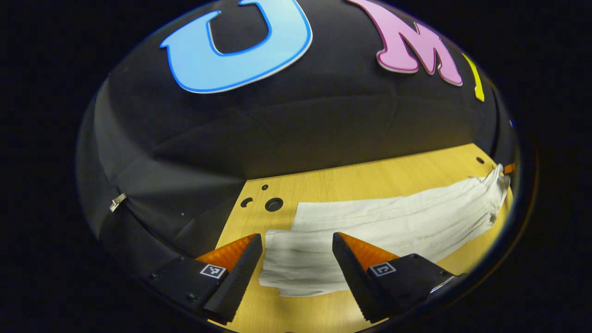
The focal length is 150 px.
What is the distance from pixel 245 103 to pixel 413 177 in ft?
1.599

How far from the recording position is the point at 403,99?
23.4 cm

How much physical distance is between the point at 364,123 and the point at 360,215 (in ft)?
0.778

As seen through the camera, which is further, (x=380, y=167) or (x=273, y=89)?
(x=380, y=167)

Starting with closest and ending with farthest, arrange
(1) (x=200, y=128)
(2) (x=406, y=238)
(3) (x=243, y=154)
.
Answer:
1. (2) (x=406, y=238)
2. (1) (x=200, y=128)
3. (3) (x=243, y=154)

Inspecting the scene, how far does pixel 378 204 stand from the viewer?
0.986ft

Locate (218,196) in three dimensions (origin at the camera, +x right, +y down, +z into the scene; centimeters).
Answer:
(-28.7, 11.0, 48.8)

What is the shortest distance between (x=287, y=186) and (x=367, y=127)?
0.295 metres

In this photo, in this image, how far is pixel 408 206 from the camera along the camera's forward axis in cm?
26.0

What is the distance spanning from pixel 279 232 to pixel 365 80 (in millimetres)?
403

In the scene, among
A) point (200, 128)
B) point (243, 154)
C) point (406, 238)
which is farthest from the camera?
point (243, 154)

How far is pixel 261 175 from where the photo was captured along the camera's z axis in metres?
0.482

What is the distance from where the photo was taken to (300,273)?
0.216 m

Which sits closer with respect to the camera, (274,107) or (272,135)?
(274,107)

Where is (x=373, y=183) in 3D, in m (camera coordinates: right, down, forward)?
(0.212, 0.043, 0.366)

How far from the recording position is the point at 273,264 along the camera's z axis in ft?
0.797

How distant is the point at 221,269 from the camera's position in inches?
2.53

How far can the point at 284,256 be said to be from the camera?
9.98 inches

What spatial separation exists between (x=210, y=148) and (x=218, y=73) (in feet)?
0.770

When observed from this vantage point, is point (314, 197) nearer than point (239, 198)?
Yes

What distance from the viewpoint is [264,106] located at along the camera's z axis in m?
0.273

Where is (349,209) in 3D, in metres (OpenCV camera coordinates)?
(0.122, 0.103, 0.313)
